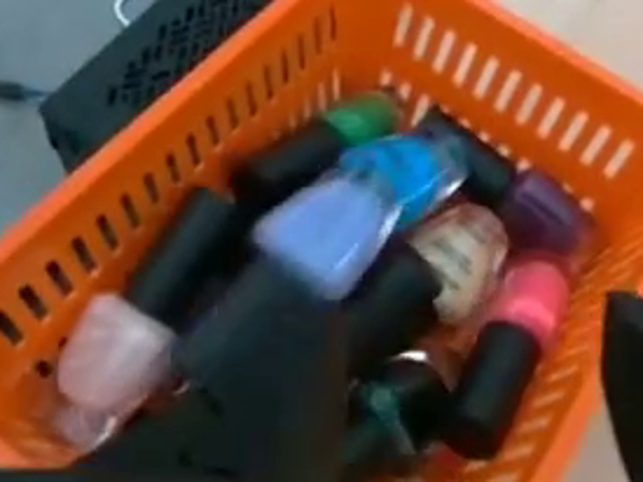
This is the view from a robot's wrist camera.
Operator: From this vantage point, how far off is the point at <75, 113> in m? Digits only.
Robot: 0.522
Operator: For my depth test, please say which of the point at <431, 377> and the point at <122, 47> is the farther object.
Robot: point at <122, 47>
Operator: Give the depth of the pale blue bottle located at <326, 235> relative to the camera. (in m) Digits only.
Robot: 0.169
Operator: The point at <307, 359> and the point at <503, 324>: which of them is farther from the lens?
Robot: point at <503, 324>
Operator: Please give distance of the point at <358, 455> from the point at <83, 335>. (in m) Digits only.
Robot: 0.063
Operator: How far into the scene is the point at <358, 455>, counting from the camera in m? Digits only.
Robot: 0.157
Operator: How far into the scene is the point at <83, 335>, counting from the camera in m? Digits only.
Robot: 0.166
